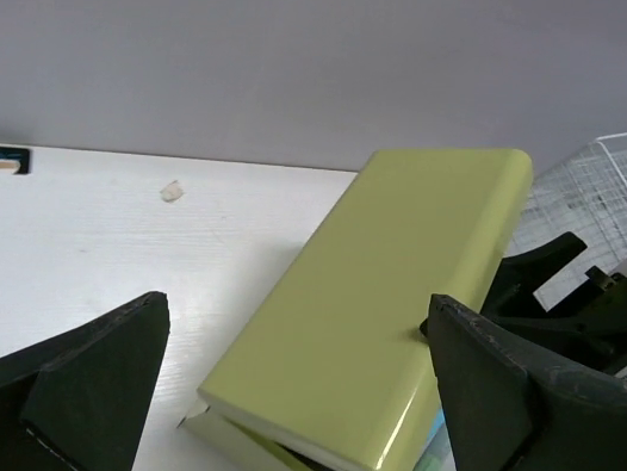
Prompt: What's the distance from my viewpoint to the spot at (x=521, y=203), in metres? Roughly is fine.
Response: 0.34 meters

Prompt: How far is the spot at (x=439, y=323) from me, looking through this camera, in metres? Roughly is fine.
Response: 0.14 meters

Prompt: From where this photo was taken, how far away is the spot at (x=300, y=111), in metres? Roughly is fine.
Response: 0.55 meters

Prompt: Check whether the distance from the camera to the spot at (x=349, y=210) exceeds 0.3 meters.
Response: yes

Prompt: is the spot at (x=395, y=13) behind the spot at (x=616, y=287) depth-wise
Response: yes

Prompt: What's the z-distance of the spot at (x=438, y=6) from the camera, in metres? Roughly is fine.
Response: 0.44 meters

